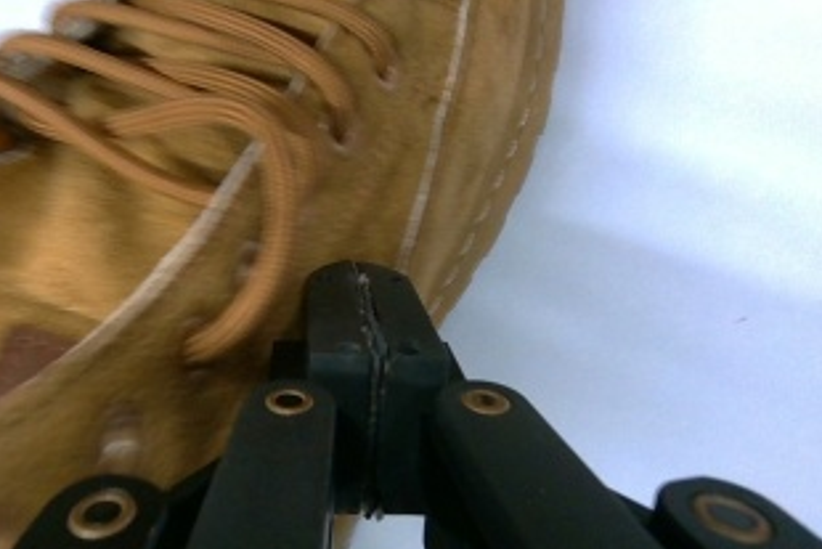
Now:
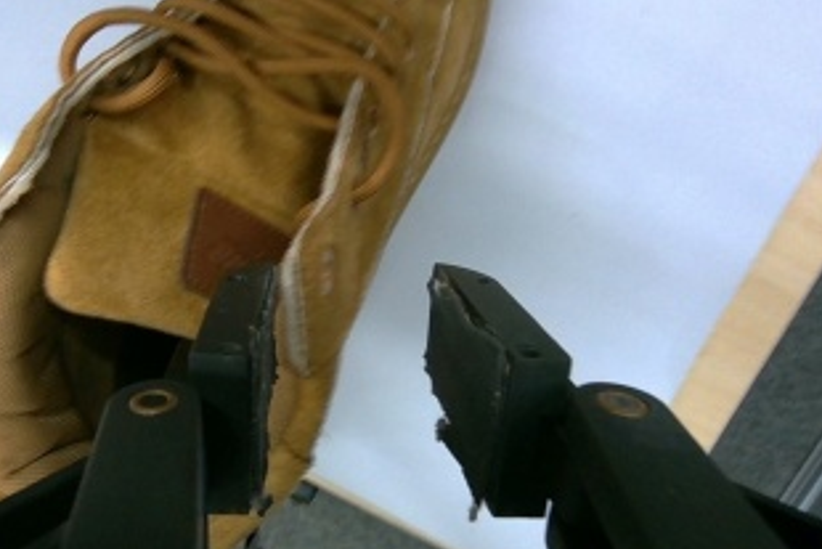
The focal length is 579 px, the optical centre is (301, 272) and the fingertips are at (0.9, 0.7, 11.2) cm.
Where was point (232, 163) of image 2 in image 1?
[86, 279]
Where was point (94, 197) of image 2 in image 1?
out of view
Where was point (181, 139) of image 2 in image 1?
[12, 245]
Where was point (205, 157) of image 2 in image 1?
[42, 273]
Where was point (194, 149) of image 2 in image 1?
[28, 261]
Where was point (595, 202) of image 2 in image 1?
[772, 298]
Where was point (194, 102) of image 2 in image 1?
[46, 186]
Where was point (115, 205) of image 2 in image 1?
out of view
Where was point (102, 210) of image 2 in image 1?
out of view
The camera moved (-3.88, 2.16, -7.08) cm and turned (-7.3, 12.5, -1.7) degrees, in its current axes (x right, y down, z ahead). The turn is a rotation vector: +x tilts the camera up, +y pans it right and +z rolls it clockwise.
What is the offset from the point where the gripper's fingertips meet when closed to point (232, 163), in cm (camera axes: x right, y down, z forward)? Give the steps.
Match in image 1: (86, 279)
Lens distortion: small
With the camera's turn undone = (86, 279) rotated by (7.3, -12.5, 1.7) degrees = (-75, 192)
Disparity in x = -75 − 232 = -307 px
Pixels from centre = -75 − 301 = -376 px
Depth = (focal length × move right − pixels from centre × move ahead) ÷ disparity = (579 × (-3.88) − (-376) × (-7.08)) ÷ (-307) = (-2246.52 − 2662.08) ÷ (-307) = -4908.6 ÷ (-307) = 16.0 cm
Right of the camera = (x − centre x) × depth ÷ focal length = (232 − 301) × 16.0 ÷ 579 = -1.9 cm
Down from the camera = (y − centre y) × depth ÷ focal length = (163 − 272) × 16.0 ÷ 579 = -3.0 cm
Offset = (right, down, depth) − fingertips = (-1.9, -3.0, 16.0) − (0.9, 0.7, 11.2) = (-2.8, -3.7, 4.8) cm
Would closing now pinch that exact spot? no
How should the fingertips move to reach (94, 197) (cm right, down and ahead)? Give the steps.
Match in image 1: out of view, so can't triangulate
Estimated depth ≈ 13.6 cm
Right of the camera = (x − centre x) × depth ÷ focal length = (94 − 301) × 13.6 ÷ 579 = -4.9 cm
Down from the camera = (y − centre y) × depth ÷ focal length = (197 − 272) × 13.6 ÷ 579 = -1.8 cm
Offset = (right, down, depth) − fingertips = (-4.9, -1.8, 13.6) − (0.9, 0.7, 11.2) = (-5.8, -2.5, 2.4) cm
Would closing now pinch that exact spot? no
